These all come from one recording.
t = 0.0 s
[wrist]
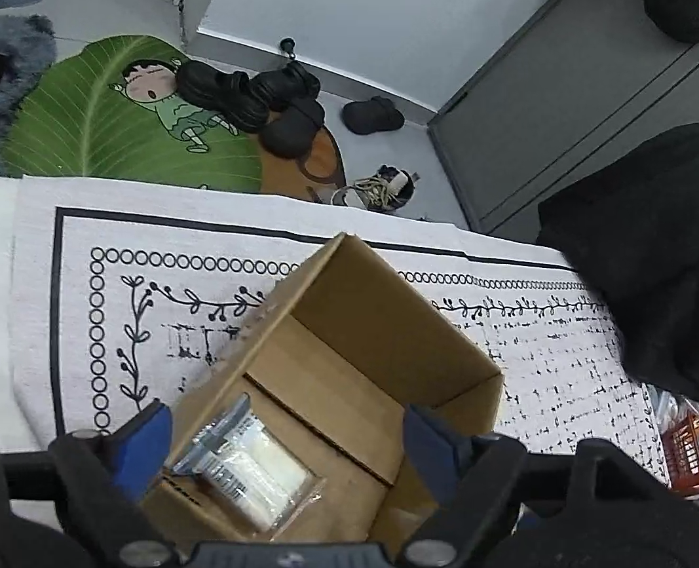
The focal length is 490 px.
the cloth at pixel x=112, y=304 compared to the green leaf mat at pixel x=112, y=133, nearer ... The cloth
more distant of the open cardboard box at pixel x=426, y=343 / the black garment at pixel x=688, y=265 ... The black garment
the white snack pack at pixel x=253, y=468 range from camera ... 26.1 centimeters
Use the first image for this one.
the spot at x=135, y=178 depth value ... 88.6 centimeters
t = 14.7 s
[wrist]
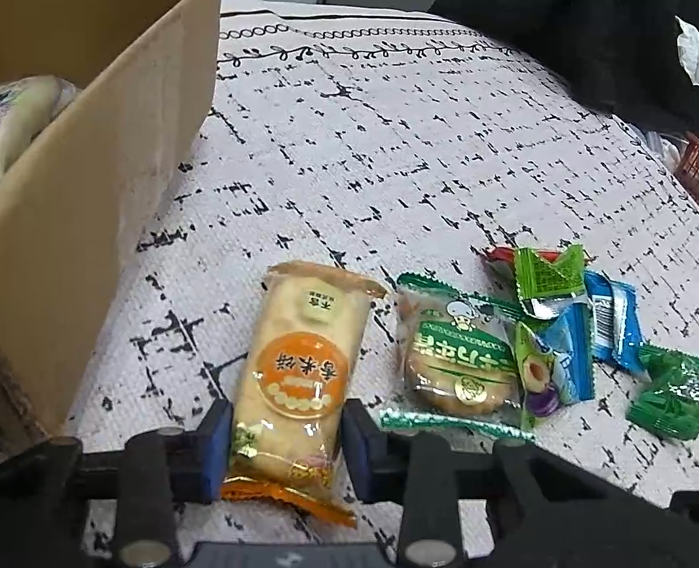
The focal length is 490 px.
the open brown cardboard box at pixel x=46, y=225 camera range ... 8.5 centimeters
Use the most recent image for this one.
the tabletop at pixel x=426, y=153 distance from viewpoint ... 30.8 centimeters
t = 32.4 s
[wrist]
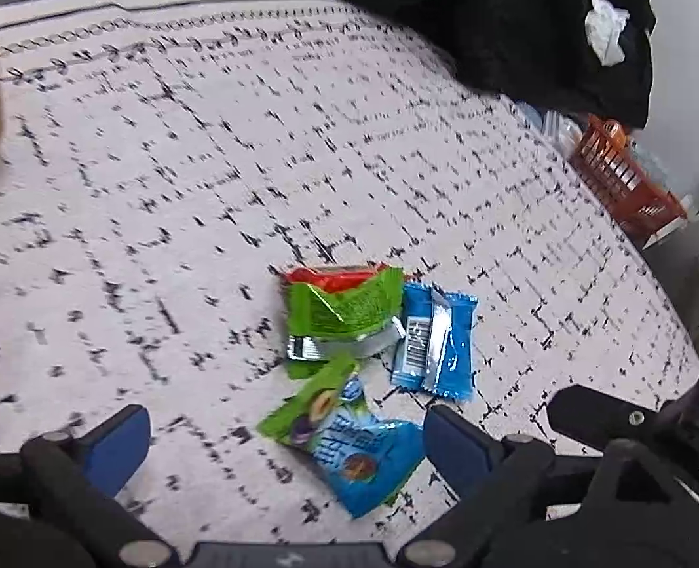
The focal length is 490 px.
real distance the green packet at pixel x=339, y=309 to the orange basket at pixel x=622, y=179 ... 43.0 centimeters
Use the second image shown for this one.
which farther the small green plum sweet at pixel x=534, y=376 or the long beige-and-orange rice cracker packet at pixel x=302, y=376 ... The small green plum sweet
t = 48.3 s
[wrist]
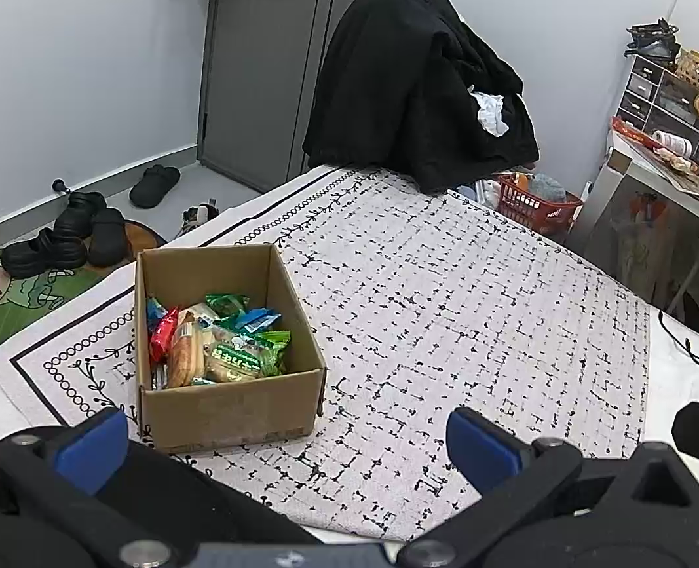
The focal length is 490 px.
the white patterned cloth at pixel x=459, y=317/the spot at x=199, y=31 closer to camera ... The white patterned cloth at pixel x=459, y=317
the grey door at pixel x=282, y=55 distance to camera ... 150.4 centimeters
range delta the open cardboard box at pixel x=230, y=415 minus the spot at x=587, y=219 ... -53.3 centimeters
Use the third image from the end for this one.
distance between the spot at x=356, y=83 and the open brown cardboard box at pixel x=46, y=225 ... 30.0 centimeters
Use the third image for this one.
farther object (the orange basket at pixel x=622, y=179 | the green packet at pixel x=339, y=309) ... The orange basket
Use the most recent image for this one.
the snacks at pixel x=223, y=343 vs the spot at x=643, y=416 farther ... The spot at x=643, y=416
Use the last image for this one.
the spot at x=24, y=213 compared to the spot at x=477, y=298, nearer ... The spot at x=477, y=298
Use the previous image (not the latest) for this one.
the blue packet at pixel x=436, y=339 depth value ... 24.7 centimeters
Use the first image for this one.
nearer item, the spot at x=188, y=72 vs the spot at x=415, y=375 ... The spot at x=415, y=375
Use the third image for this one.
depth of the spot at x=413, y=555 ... 6.1 centimeters
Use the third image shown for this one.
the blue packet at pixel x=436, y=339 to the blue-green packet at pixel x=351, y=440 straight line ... 8.3 centimeters
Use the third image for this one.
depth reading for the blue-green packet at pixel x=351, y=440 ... 18.4 centimeters
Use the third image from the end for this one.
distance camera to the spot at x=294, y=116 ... 29.0 centimeters
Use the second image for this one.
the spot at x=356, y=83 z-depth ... 34.3 centimeters
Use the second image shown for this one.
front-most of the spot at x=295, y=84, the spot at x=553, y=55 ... The spot at x=295, y=84
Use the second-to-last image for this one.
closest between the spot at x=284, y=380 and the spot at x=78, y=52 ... The spot at x=284, y=380
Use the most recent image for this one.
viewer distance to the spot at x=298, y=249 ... 70.2 centimeters
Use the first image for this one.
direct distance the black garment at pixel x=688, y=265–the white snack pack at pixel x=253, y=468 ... 64.6 centimeters
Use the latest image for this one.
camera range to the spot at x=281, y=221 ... 75.1 centimeters
